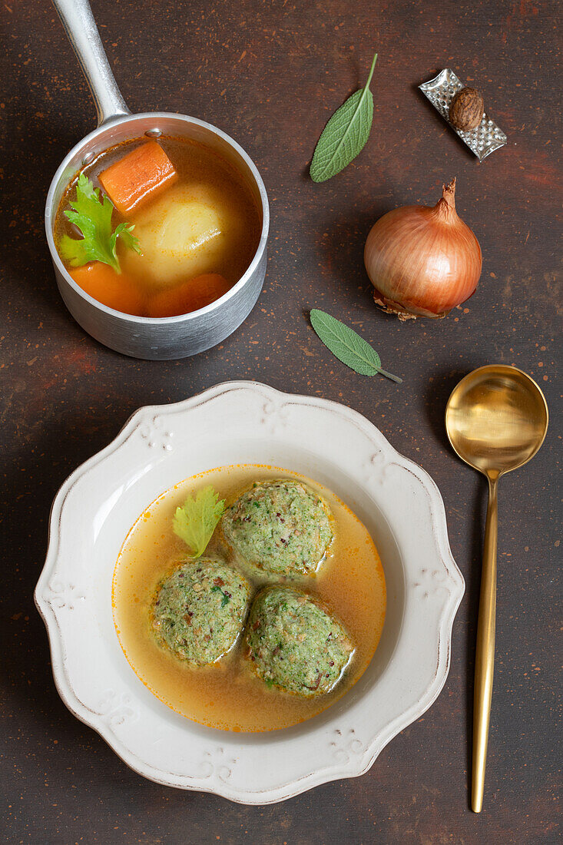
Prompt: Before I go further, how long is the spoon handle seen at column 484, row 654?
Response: Somewhere around 19.0 centimetres.

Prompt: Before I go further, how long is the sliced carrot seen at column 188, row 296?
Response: Somewhere around 4.5 centimetres.

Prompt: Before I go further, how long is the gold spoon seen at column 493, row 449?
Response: Somewhere around 26.2 centimetres.

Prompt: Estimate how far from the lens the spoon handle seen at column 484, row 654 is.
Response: Its depth is about 52.7 centimetres.

